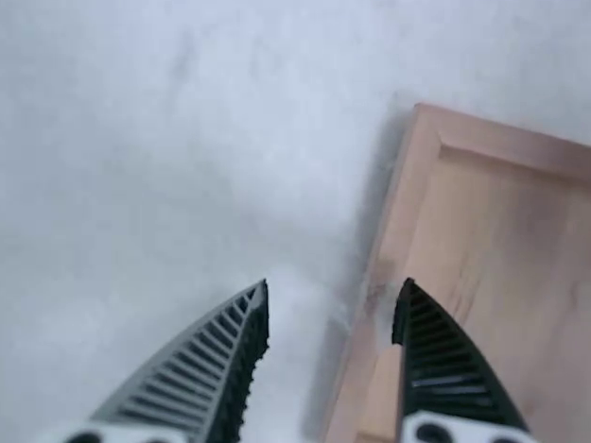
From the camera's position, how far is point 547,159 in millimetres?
127

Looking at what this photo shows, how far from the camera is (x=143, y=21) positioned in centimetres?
12.0

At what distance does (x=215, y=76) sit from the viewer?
0.403ft

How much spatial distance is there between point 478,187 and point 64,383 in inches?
5.72

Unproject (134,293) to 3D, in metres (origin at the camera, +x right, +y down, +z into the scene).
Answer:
(-0.050, 0.023, 0.134)

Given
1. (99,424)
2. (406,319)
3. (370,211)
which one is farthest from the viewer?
(370,211)

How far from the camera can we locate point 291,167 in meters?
0.128

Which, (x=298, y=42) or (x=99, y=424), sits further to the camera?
(x=298, y=42)

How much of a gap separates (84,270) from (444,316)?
0.347ft

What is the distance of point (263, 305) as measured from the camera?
11.6 cm

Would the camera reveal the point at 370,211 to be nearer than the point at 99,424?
No

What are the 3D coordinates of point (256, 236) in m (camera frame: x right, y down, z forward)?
(-0.012, 0.005, 0.131)

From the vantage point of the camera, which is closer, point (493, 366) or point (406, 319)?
point (406, 319)

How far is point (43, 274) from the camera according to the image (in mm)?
133

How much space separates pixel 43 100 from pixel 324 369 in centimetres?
11.9

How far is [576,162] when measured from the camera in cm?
12.7

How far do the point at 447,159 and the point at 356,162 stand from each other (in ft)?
0.089

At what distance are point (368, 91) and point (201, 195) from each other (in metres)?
0.058

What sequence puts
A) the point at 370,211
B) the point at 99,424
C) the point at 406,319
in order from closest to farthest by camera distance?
1. the point at 99,424
2. the point at 406,319
3. the point at 370,211

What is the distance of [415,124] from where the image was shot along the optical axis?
0.406 feet

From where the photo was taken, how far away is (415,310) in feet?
0.359

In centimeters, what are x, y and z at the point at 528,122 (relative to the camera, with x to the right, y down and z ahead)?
(6.8, -2.9, 12.6)

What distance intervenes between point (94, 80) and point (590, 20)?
0.471 ft
